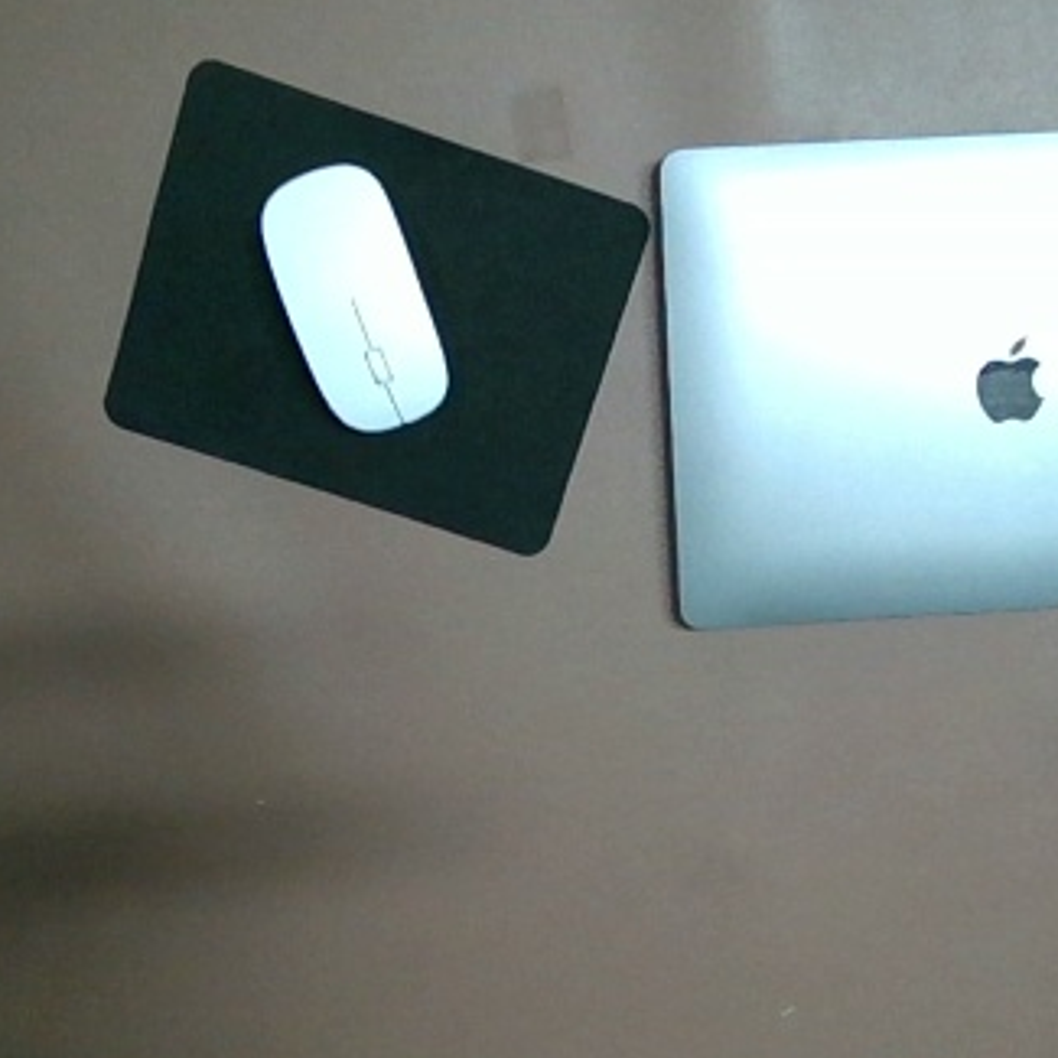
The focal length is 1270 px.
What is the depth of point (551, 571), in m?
0.582
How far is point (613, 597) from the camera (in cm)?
58.6
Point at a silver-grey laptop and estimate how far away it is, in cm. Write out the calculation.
Pixel: (991, 372)
Endpoints: (999, 138), (1021, 606)
Size in the image = √((1021 - 999)² + (606 - 138)²) = 469 px
Physical size ≈ 20.8 cm
Distance = focal length × physical size / size in the image = 1270 × 20.8 / 469 = 56.3 cm
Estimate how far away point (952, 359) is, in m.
0.563
